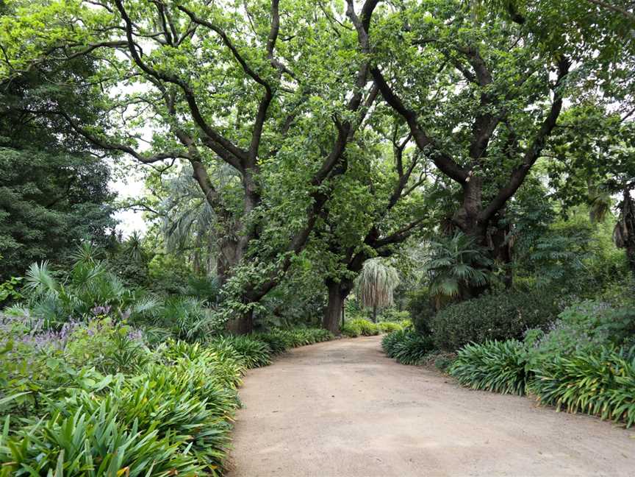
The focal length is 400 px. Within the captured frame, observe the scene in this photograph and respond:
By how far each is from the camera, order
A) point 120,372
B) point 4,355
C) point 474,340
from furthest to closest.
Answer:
1. point 474,340
2. point 120,372
3. point 4,355

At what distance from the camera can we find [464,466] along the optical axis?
12.0 ft

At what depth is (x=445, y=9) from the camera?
10.9 m

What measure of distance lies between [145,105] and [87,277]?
8208mm

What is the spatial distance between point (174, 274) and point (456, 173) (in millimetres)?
10893

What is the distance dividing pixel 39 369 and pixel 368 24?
10.7 meters

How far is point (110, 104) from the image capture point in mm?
13734

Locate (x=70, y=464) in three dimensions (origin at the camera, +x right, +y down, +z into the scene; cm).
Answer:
(-147, 134, 240)

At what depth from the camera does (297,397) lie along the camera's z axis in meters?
6.88

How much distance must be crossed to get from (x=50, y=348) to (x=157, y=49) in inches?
388

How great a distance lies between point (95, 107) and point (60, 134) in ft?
6.54

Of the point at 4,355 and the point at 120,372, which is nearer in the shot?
the point at 4,355

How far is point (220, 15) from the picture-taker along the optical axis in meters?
11.6

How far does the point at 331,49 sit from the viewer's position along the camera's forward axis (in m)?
12.1

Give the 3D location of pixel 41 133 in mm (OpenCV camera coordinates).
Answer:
(-10794, -4096, 15820)

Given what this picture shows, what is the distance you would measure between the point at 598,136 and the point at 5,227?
1697 cm

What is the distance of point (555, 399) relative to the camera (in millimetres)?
5996

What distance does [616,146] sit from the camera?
1094 centimetres

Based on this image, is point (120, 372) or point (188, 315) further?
point (188, 315)

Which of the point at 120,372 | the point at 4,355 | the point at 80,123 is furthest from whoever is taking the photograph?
the point at 80,123

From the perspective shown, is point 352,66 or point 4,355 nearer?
point 4,355

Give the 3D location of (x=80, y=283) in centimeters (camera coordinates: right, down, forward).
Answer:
(-533, 102, 909)

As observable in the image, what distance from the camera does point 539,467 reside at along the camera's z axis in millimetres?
3643
